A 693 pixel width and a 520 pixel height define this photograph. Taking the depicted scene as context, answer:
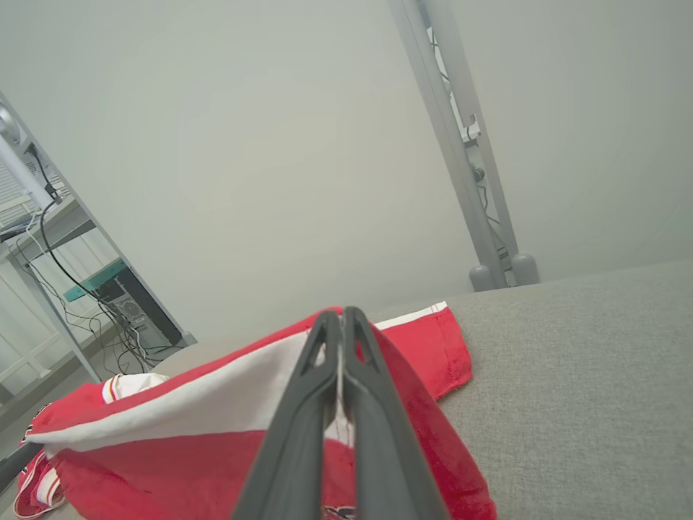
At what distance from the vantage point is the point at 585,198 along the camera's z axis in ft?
1.851

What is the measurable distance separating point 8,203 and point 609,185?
10.273 ft

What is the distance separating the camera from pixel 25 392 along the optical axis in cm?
199.2

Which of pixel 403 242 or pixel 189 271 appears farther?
pixel 189 271

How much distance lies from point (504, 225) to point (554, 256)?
0.327 feet

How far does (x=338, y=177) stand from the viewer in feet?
2.258

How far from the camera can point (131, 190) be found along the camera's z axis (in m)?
0.901

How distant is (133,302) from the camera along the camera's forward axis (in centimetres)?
164.8

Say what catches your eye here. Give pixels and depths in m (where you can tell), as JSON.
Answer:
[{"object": "shorts", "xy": [198, 404]}, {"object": "table", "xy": [632, 375], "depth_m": 0.218}, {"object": "post", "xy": [460, 159], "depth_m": 0.605}]

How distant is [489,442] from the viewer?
8.46 inches

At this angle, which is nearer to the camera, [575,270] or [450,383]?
[450,383]

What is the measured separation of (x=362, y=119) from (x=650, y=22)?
39.1cm

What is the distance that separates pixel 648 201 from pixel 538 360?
17.28 inches

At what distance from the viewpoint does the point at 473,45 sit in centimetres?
52.8

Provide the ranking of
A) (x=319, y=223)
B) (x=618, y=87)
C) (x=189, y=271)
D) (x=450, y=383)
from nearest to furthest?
(x=450, y=383)
(x=618, y=87)
(x=319, y=223)
(x=189, y=271)

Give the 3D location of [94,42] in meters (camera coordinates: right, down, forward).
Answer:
(-0.514, -0.444, 0.724)

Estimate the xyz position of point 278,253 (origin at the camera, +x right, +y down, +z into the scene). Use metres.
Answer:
(-0.160, -0.015, 0.829)

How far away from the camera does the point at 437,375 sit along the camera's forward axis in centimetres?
27.6
